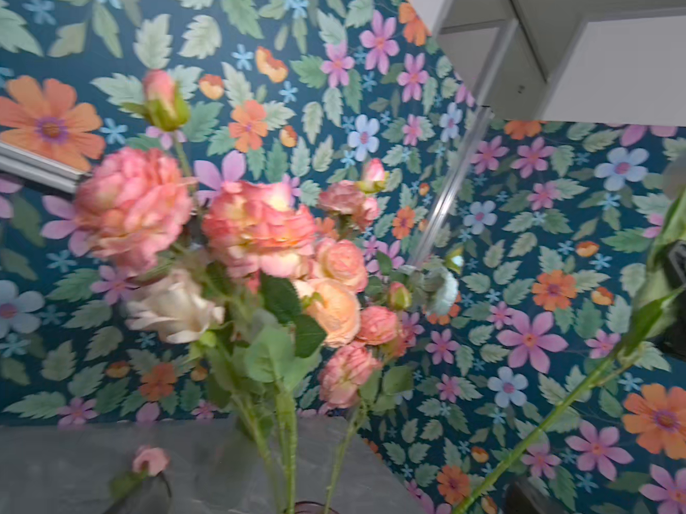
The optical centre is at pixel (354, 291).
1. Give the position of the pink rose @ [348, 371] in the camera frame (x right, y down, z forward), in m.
[0.008, 0.077, 0.383]
